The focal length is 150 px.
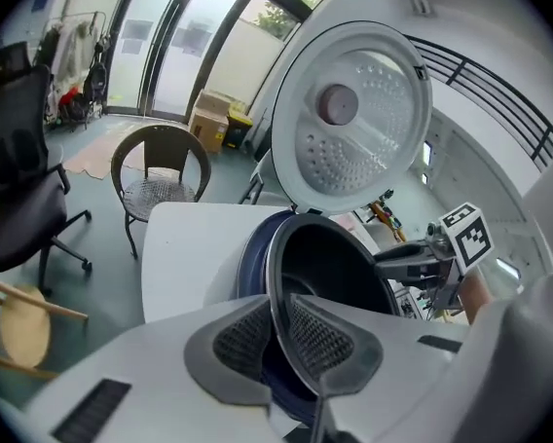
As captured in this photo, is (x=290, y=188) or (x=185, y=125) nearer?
(x=290, y=188)

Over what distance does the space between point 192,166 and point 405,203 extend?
959.3 cm

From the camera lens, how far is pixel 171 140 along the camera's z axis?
100.8 centimetres

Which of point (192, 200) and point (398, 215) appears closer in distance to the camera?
point (192, 200)

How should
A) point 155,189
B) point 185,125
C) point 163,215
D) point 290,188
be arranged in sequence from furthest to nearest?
point 185,125
point 155,189
point 163,215
point 290,188

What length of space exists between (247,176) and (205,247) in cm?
264.0

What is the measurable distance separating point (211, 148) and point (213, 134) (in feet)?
0.944

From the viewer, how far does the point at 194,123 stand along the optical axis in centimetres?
214.9

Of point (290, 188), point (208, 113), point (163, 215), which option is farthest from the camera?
point (208, 113)

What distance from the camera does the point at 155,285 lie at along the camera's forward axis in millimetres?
309

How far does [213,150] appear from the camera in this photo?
8.875ft

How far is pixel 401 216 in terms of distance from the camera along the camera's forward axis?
22.407ft

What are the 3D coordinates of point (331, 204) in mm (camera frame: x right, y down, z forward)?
(124, -38, 321)

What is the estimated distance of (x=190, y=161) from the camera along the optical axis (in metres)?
2.250

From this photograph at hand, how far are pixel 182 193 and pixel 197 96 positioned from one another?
10.108 feet

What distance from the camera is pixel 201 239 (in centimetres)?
46.5

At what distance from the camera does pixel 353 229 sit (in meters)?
1.222

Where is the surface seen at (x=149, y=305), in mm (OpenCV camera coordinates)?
(-316, 206, 272)

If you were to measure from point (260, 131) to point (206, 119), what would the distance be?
1.331 metres

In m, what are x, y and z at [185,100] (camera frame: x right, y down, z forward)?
(-2.083, -2.764, 2.528)

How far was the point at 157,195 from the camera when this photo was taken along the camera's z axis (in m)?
1.018

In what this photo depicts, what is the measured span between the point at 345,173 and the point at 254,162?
3390 millimetres

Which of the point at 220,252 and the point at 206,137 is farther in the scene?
the point at 206,137
